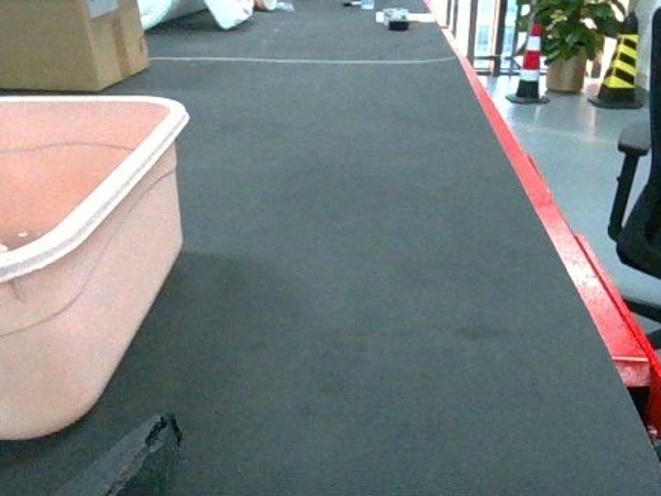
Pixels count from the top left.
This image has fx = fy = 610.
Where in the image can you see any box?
column 21, row 267
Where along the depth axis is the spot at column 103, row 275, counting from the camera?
39.4cm
